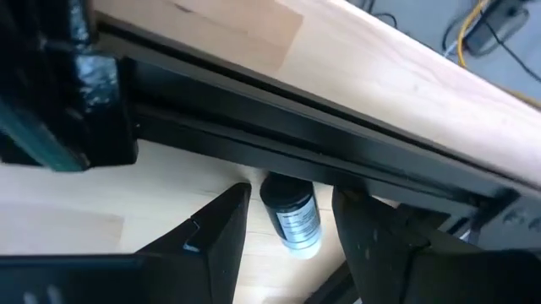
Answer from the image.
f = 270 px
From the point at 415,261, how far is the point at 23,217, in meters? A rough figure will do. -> 0.12 m
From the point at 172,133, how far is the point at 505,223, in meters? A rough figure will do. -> 0.13 m
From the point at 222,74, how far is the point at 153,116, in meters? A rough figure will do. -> 0.02 m
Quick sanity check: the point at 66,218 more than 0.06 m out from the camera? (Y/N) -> Y
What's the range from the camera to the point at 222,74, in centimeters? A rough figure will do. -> 6 cm
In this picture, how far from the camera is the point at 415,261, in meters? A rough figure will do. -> 0.06 m
